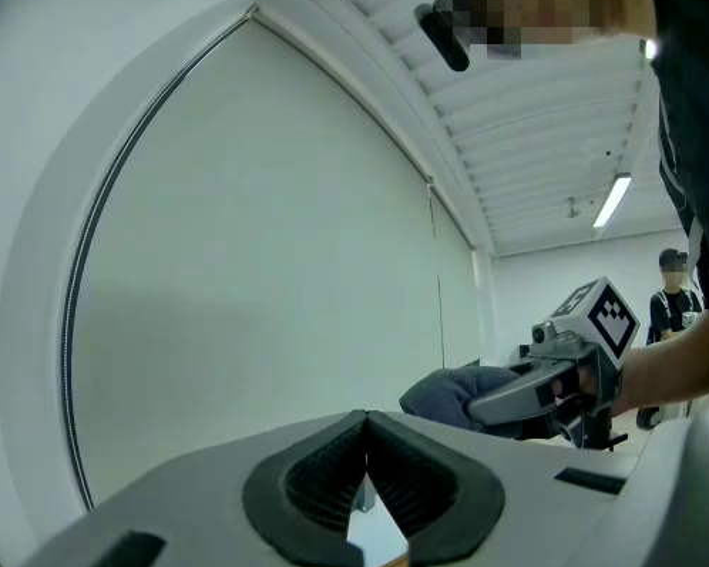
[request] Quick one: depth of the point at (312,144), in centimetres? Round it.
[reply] ~81 cm
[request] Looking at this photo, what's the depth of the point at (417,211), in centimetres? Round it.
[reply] ~154 cm
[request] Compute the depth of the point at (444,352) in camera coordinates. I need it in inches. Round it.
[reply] ~58 in
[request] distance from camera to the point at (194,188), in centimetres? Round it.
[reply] ~45 cm
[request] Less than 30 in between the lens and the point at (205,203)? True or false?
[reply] true
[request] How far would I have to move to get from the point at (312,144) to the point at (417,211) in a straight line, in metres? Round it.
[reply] ~0.97 m
